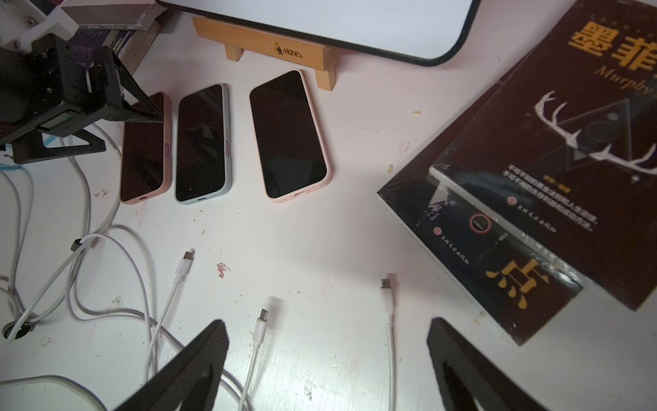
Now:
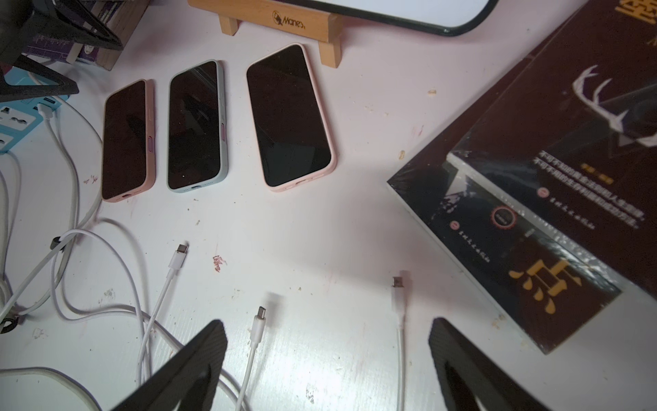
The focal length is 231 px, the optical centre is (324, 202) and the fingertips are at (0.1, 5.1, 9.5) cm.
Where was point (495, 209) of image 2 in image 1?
[473, 216]
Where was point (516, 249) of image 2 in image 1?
[492, 251]
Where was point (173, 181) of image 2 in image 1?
[180, 193]
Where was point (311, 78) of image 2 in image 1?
[308, 100]
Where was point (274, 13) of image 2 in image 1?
[275, 45]
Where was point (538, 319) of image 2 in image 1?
[512, 314]
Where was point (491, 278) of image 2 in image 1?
[470, 278]
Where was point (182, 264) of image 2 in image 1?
[188, 270]
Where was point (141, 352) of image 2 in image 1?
[148, 357]
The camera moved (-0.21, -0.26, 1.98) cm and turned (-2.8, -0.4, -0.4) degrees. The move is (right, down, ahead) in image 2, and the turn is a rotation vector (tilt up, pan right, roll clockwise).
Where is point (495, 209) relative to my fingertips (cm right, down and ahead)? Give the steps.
Same point in image 1: (473, 216)
Lens distortion: small
Corrected for the turn = (473, 216) rotated by (2.8, 0.4, 0.4) degrees = (475, 206)
Shift in x = 475 − 495 = -20 px
Pixels from centre = 475 − 324 = 151 px
Depth = (focal length × move right − pixels from centre × move ahead) / shift = (231 × (-0.21) − 151 × 1.98) / (-20) = (-48.51 − 298.98) / (-20) = -347.49 / (-20) = 17.4 cm
Right of the camera = (x − centre x) × depth / focal length = (495 − 324) × 17.4 / 231 = 12.9 cm
Down from the camera = (y − centre y) × depth / focal length = (209 − 202) × 17.4 / 231 = 0.5 cm
Offset = (right, down, depth) − fingertips = (12.9, 0.5, 17.4) − (0.1, 5.1, 9.5) = (12.8, -4.6, 7.9) cm
Between the fingers? no
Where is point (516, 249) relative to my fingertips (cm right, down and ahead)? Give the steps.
Same point in image 1: (492, 251)
Lens distortion: small
Corrected for the turn = (492, 251) rotated by (2.8, 0.4, 0.4) degrees = (493, 241)
Shift in x = 493 − 516 = -23 px
Pixels from centre = 493 − 324 = 169 px
Depth = (focal length × move right − pixels from centre × move ahead) / shift = (231 × (-0.21) − 169 × 1.98) / (-23) = (-48.51 − 334.62) / (-23) = -383.13 / (-23) = 16.7 cm
Right of the camera ≈ 14.0 cm
Down from the camera ≈ 3.1 cm
Offset = (right, down, depth) − fingertips = (14.0, 3.1, 16.7) − (0.1, 5.1, 9.5) = (13.9, -2.0, 7.2) cm
Between the fingers? no
